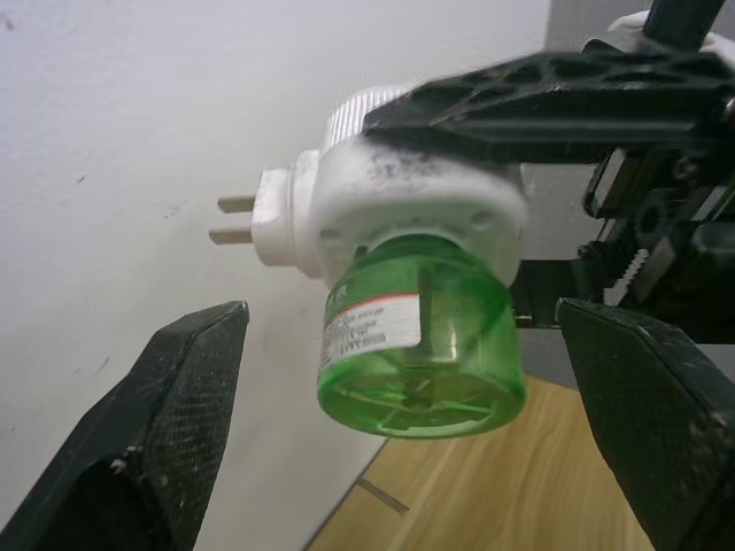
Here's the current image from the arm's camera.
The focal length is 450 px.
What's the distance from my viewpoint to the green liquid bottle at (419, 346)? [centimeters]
8.2 cm
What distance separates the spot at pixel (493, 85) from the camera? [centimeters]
9.5 cm
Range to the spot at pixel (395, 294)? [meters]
0.088 m
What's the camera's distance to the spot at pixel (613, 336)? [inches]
3.2 in
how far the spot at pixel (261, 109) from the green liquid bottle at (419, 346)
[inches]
6.7 in
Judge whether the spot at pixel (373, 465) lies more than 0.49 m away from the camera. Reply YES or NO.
NO
